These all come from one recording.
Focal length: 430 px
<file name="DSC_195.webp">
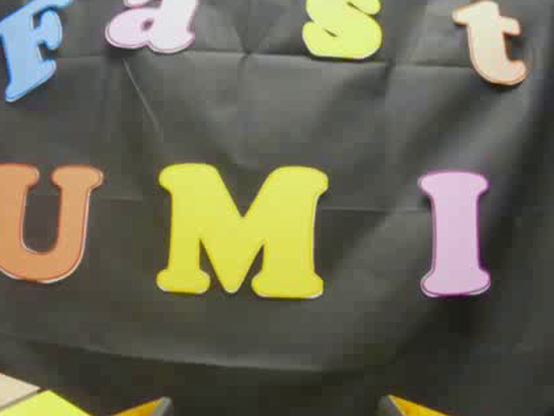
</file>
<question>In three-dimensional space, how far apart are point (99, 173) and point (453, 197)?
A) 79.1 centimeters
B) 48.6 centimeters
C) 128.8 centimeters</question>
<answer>A</answer>
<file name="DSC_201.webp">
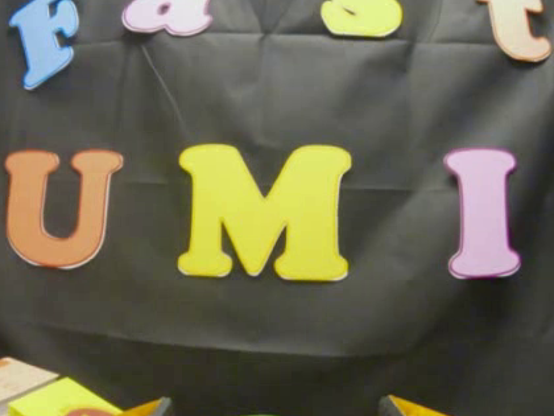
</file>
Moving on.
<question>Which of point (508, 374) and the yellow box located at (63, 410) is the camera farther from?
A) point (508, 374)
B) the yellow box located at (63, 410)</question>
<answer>A</answer>
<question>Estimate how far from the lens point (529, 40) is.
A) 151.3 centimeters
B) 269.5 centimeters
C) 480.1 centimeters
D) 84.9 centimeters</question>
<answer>D</answer>
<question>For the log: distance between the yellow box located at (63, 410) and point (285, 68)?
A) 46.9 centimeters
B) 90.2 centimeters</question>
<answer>B</answer>
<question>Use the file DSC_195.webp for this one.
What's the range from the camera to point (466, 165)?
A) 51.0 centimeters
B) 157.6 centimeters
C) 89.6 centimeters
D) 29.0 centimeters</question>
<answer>C</answer>
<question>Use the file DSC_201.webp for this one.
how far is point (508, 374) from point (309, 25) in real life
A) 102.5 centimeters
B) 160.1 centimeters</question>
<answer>A</answer>
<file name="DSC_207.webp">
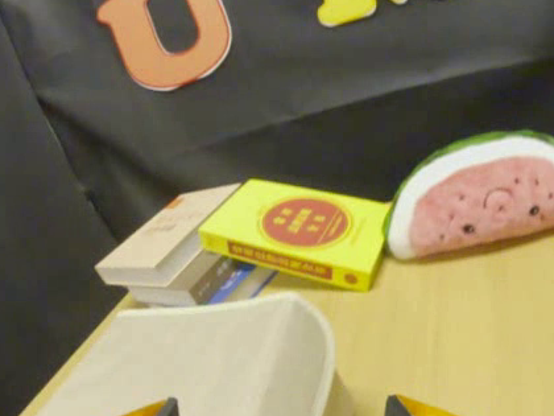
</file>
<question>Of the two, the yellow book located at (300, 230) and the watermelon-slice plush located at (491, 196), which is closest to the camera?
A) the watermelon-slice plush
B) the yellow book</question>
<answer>A</answer>
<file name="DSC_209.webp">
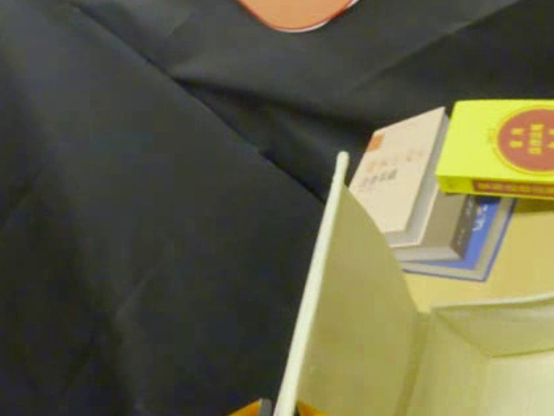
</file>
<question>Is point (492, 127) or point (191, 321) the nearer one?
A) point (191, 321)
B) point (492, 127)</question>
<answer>B</answer>
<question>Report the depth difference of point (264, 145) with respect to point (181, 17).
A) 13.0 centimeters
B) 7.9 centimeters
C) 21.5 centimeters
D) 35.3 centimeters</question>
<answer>C</answer>
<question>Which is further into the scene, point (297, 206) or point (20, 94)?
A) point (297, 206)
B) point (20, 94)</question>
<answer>A</answer>
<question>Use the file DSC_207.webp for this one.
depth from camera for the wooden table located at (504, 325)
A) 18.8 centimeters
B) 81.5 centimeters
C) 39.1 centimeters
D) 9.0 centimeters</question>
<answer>C</answer>
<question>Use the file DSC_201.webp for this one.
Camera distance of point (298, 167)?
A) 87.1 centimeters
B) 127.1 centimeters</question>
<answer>A</answer>
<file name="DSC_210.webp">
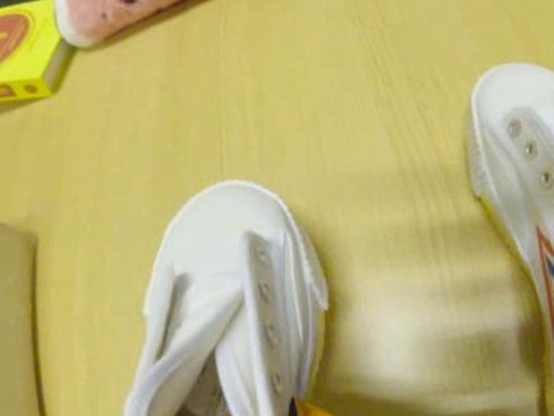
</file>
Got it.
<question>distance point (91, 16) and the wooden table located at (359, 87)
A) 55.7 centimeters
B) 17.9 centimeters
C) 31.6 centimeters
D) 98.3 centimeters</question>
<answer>C</answer>
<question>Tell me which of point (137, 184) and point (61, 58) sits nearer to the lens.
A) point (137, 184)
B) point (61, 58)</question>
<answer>A</answer>
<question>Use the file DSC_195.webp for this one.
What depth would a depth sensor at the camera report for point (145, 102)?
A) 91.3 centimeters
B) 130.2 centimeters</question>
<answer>A</answer>
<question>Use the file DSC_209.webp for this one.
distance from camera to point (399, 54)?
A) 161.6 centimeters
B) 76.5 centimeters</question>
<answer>B</answer>
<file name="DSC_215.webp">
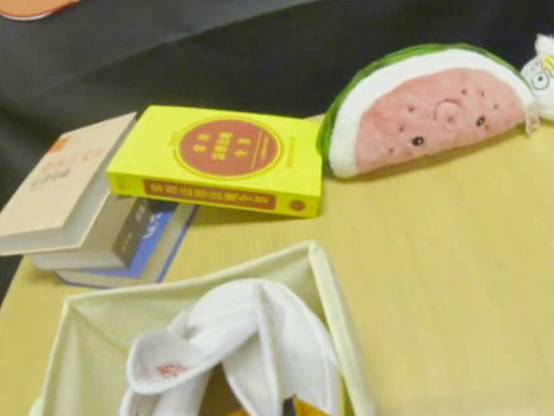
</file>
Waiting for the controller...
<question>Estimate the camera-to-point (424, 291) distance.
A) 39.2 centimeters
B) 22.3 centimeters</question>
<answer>A</answer>
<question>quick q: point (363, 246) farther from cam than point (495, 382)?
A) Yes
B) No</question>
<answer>A</answer>
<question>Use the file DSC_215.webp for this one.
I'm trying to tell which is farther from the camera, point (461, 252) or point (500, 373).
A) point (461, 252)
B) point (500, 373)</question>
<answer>A</answer>
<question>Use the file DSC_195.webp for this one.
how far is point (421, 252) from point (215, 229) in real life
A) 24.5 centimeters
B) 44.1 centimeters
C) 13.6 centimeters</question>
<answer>B</answer>
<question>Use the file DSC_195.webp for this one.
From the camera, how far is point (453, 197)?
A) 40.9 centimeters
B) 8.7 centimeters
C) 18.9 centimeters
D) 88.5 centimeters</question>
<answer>D</answer>
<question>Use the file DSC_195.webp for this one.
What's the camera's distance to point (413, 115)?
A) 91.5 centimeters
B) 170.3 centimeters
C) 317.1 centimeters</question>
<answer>A</answer>
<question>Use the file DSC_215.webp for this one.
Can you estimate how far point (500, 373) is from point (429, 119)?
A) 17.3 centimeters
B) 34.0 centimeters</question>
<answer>B</answer>
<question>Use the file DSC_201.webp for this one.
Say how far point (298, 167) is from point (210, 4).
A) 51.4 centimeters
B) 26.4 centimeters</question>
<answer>A</answer>
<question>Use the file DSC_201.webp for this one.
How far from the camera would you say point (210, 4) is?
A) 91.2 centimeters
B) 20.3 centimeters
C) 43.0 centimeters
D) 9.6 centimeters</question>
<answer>A</answer>
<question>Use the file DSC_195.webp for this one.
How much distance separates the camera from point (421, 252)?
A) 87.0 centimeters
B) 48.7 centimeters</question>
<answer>A</answer>
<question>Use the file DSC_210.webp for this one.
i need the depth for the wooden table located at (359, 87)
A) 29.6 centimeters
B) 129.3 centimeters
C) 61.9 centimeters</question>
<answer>A</answer>
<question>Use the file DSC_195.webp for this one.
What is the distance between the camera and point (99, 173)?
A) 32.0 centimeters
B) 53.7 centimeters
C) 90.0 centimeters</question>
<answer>C</answer>
